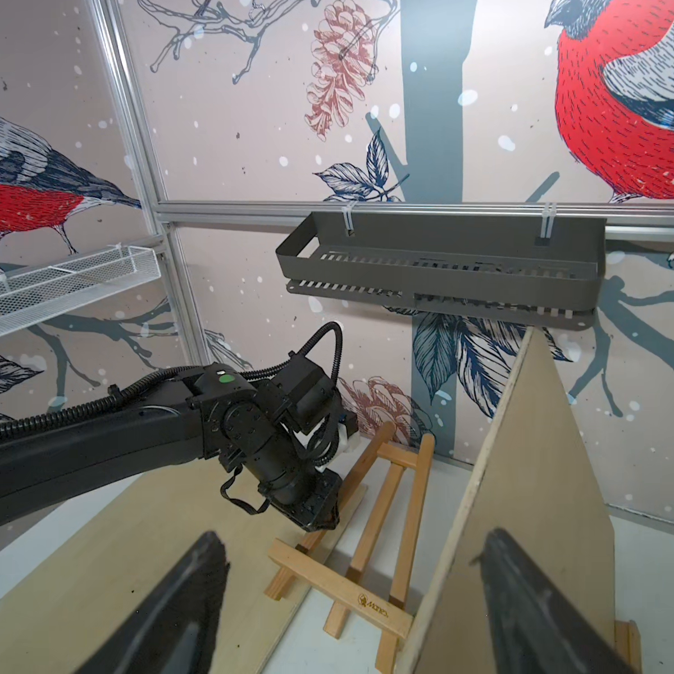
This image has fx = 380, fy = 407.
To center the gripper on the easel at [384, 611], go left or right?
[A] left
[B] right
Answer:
[B] right
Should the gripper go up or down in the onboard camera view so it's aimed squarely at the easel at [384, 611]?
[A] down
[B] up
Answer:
[A] down
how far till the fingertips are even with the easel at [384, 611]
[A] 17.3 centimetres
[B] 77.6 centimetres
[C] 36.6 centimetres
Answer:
[A] 17.3 centimetres
